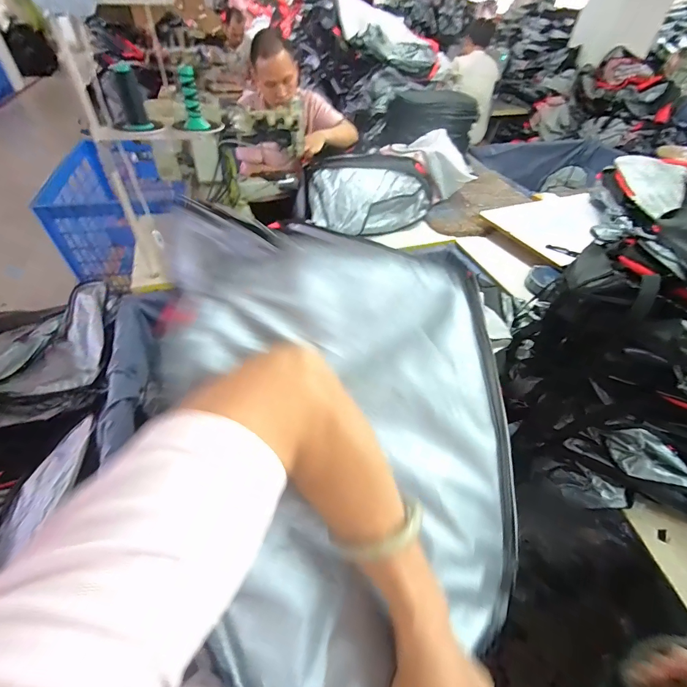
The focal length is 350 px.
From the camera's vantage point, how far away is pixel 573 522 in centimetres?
106.0

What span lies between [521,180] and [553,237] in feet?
4.771

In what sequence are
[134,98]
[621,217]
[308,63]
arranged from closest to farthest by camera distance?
[134,98], [621,217], [308,63]

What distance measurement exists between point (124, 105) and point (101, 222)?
0.854 m

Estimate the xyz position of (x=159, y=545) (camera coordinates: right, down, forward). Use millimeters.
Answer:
(-72, 80, 136)

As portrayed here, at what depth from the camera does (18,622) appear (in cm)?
10.5

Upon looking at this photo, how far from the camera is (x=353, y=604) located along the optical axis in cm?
26.3

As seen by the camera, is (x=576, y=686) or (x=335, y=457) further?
(x=576, y=686)

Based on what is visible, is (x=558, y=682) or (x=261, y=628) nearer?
(x=261, y=628)

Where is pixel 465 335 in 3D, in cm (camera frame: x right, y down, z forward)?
(11.3, -0.7, 32.2)

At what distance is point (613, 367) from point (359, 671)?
0.684 metres

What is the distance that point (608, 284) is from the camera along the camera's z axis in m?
0.637

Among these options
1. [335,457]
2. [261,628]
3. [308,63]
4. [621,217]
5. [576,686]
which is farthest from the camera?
[308,63]

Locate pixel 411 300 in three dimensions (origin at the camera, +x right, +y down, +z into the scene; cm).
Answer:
(6.1, -3.8, 30.9)

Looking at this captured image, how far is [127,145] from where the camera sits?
1.005 meters

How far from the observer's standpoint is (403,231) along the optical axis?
4.485ft

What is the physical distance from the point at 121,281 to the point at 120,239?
72.0 centimetres

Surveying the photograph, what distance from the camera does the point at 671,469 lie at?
0.593 metres

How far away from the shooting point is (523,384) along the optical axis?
82.9 centimetres

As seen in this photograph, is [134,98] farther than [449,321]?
Yes

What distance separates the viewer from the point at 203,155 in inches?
42.77

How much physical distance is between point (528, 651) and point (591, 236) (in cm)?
141.5

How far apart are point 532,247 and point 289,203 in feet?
3.479
